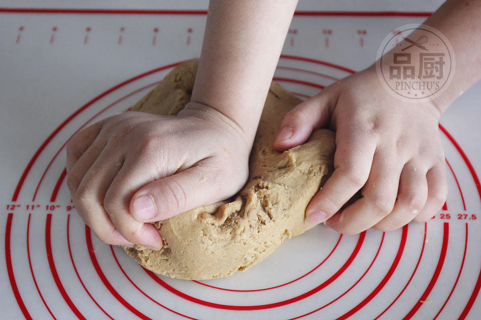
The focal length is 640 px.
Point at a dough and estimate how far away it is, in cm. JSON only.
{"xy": [250, 206], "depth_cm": 38.8}
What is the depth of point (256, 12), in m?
0.402
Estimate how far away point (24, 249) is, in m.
0.429
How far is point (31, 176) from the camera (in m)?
0.467
